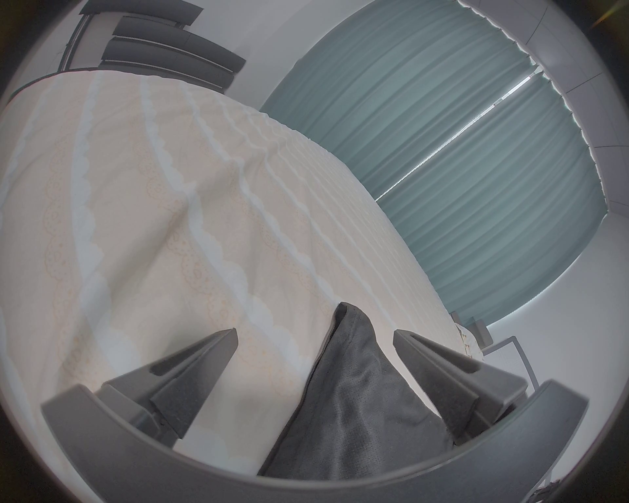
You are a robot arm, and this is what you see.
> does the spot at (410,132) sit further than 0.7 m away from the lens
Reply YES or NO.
YES.
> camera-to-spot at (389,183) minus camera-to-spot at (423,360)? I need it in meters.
Around 1.209 m.
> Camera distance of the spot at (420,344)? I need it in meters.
Around 0.070 m.
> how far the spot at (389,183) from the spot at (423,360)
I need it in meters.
Around 1.471 m.
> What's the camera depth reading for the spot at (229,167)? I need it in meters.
Around 0.161 m.
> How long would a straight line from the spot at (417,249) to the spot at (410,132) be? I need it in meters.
Around 0.974 m.
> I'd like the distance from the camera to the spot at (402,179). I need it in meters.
Around 1.217 m.
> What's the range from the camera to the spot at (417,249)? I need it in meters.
Around 1.321 m.
